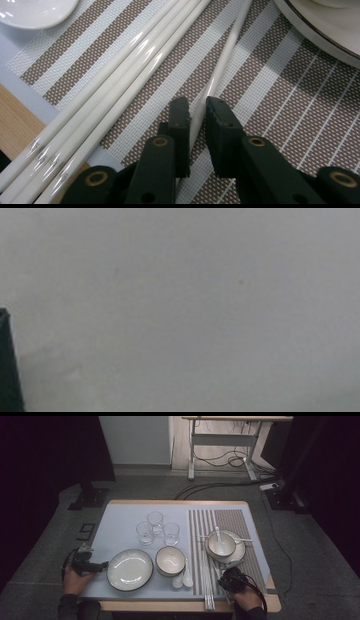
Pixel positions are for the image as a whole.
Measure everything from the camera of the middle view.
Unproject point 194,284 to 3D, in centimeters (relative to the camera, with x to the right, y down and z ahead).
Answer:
(0.4, -0.6, 11.4)

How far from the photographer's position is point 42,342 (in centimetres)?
11.0

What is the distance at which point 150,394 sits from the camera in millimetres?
103

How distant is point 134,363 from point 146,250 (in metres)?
0.030

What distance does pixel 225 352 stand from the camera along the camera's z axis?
0.348ft

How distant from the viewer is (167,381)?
10.4 centimetres

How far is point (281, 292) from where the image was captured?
11.1 centimetres

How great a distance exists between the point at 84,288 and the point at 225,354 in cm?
3.9

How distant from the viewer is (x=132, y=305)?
4.41 inches

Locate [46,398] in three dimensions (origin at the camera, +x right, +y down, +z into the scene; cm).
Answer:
(-3.0, 2.0, 10.4)

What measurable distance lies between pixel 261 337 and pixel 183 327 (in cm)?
1.9

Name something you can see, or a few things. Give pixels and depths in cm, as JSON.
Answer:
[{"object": "pale blue mat", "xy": [240, 240], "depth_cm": 11.8}]

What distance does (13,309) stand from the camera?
0.113 m

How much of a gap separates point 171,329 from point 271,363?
0.025 metres

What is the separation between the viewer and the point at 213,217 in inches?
4.76
